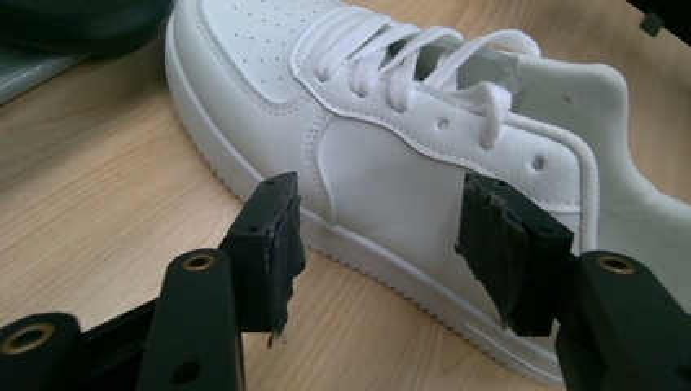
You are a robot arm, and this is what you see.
**The spot at <536, 95> is less than 7 centimetres from camera, true? (Y/N)**
N.

**Which lies at a shorter distance from the camera: the spot at <621, 64> or the spot at <538, 61>? Use a full sentence.**
Weighing the spot at <621, 64> against the spot at <538, 61> for camera distance, the nearer is the spot at <538, 61>.

**Please report the distance between the lens and the spot at <519, 331>. (in centimeters) Use a full sentence.**
The spot at <519, 331> lies at roughly 7.9 centimetres from the camera.

